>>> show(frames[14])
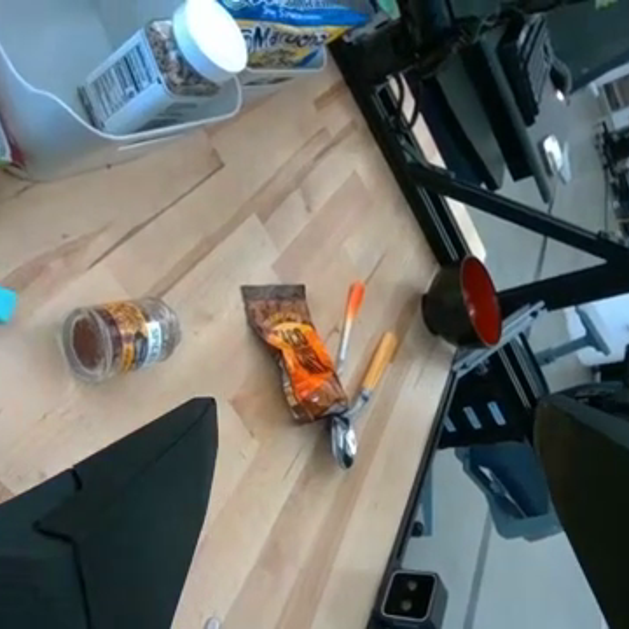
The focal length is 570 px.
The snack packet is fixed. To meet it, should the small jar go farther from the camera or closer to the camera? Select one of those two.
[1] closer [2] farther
2
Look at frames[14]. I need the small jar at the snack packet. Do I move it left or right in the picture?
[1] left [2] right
2
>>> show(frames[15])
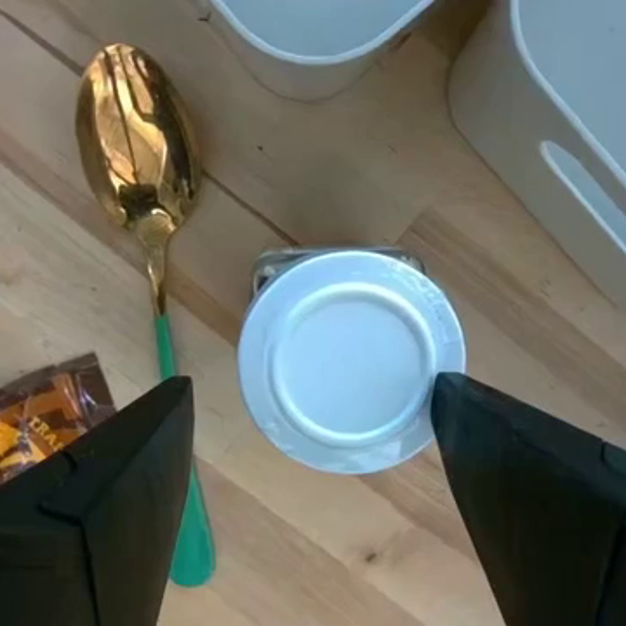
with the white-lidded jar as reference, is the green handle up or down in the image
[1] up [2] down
2
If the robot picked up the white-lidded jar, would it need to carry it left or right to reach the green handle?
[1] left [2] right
1
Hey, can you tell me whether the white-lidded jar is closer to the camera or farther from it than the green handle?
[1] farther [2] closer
2
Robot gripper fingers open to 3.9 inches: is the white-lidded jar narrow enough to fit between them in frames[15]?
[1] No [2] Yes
2
